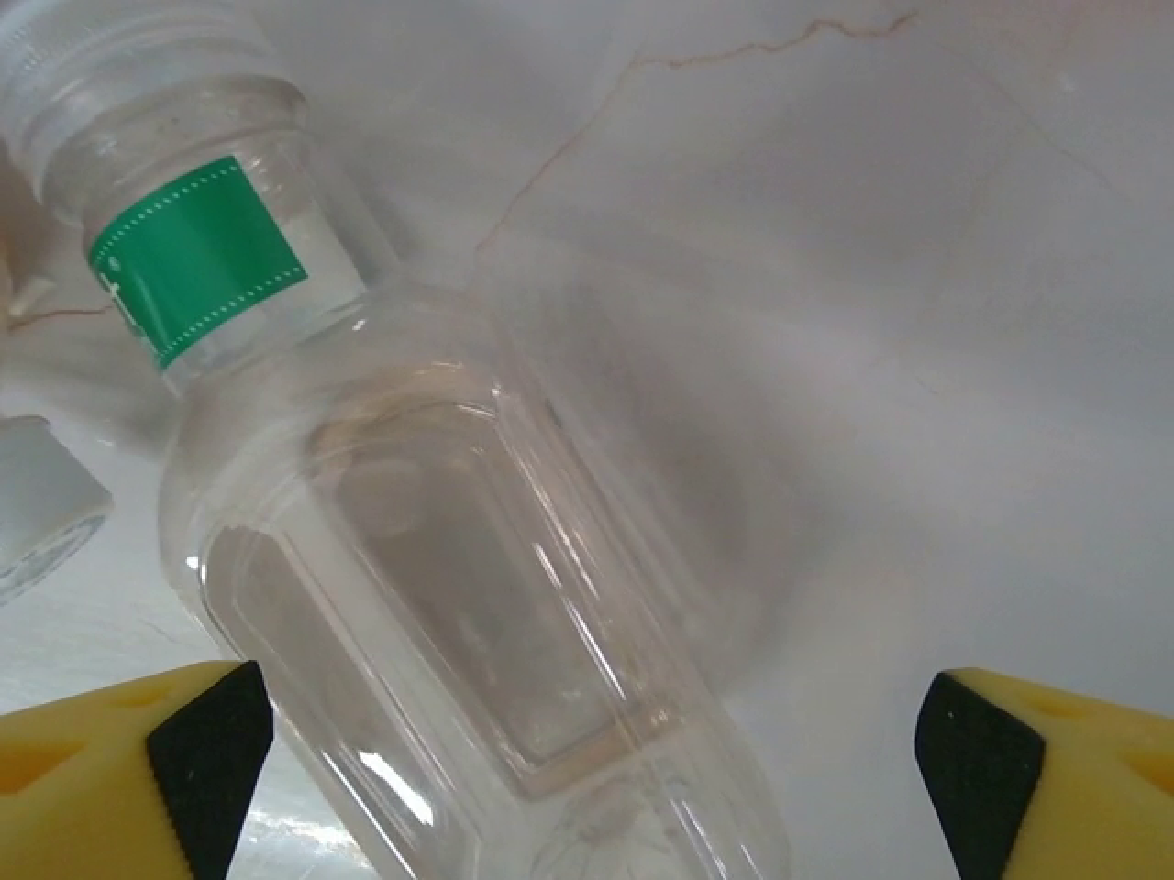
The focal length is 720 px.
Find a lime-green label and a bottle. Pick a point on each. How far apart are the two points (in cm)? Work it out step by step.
Lime-green label: at (197, 252), depth ≈ 9.4 cm
Bottle: at (386, 523), depth ≈ 14.9 cm
Difference across the image ≈ 4.3 cm
Depth difference = 14.9 - 9.4 = 5.5 cm
Total distance = sqrt(difference across the image^2 + depth difference^2) = sqrt(4.3^2 + 5.5^2) = 7.0 cm
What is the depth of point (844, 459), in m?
0.158
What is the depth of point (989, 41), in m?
0.146
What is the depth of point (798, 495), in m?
0.158
